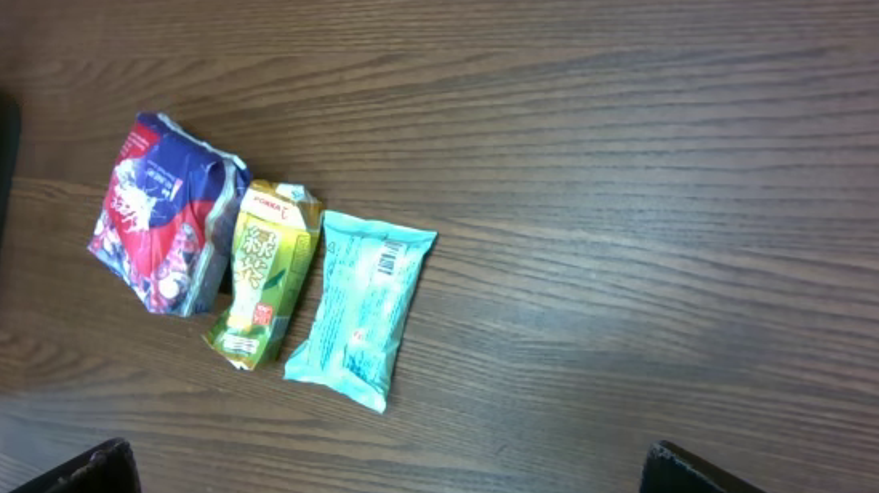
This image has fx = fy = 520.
I need the approach-axis distance from the fingertips to the packet near (343, 360). I need it in cm.

The approach depth from the fingertips to the packet near (343, 360) is about 24.1 cm.

What distance along the pointing axis separates the jaws from the barcode near (393, 247) (cm)?

Along the gripper's pointing direction, the barcode near (393, 247) lies ahead of the fingertips by 27.0 cm.

Relative to the hand, does the packet near (343, 360) fall on the left or right?

The lateral correction needed for the packet near (343, 360) is to the left.

How far should you strafe to line up with the barcode near (393, 247) (cm)?

The side offset from the fingertips to the barcode near (393, 247) works out to 0.3 cm to the right.

